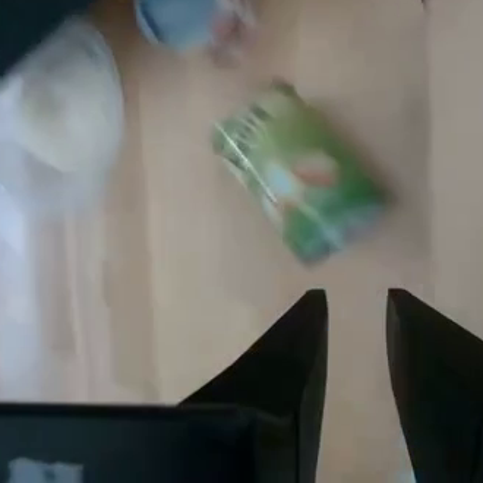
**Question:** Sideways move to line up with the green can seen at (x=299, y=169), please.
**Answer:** 17 mm left, approximately.

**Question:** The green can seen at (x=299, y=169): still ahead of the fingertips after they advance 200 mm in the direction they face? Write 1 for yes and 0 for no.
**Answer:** 0

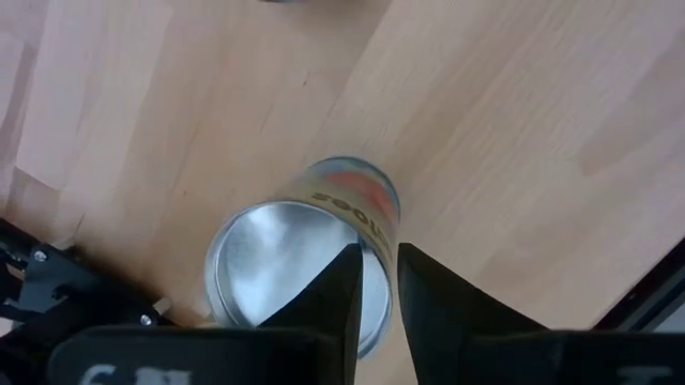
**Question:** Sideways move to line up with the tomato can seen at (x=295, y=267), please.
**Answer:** 28 mm left, approximately.

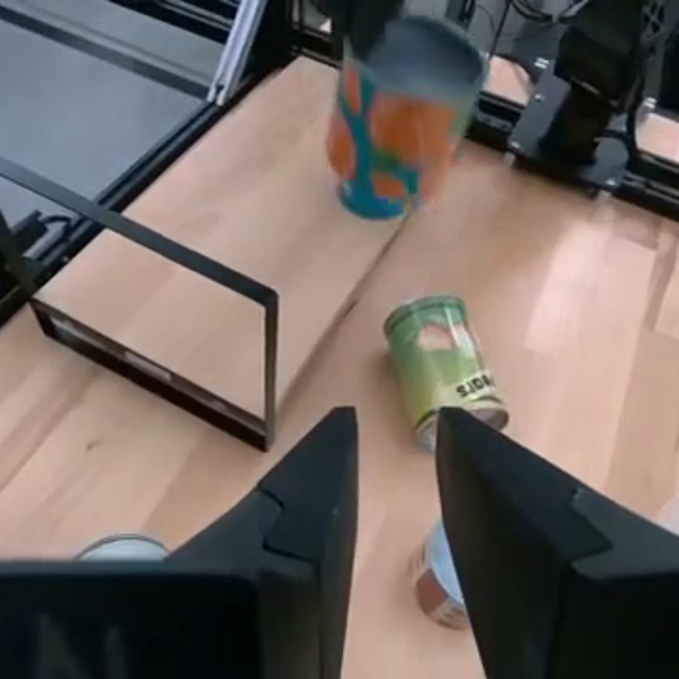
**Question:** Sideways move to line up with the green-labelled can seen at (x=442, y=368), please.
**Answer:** 60 mm right, approximately.

